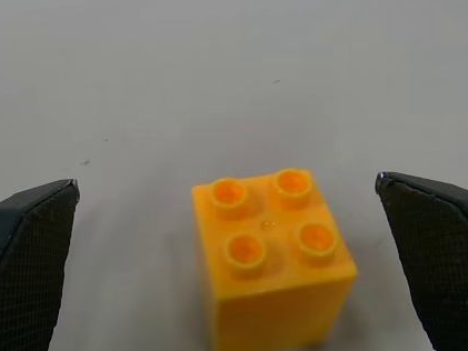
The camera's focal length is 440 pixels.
**Question:** what depth is the cube at 272,262 at
Give it in centimeters. A rough figure will do.
**Answer:** 9

**Question:** How wide do my fingers need to spread to hold the cube at 272,262? Give it in centimeters. A rough figure will do.
**Answer:** 3

